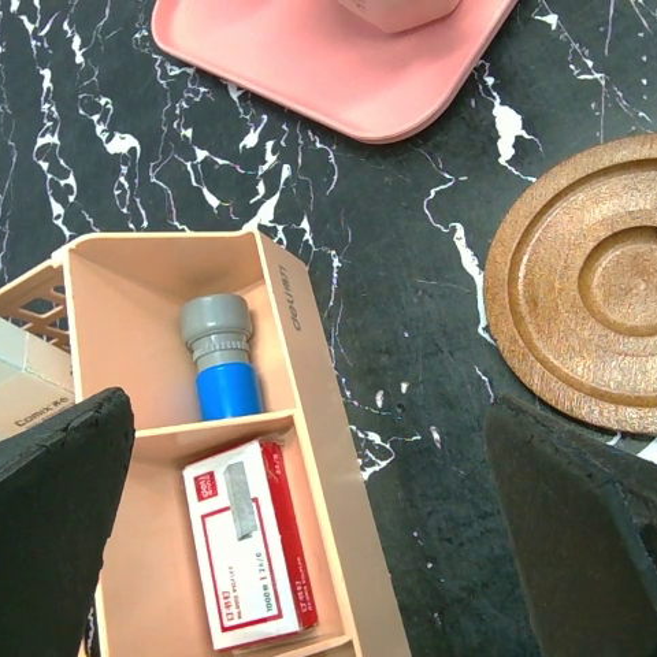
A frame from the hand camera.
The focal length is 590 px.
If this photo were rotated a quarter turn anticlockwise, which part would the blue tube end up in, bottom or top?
bottom

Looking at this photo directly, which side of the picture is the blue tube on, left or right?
left

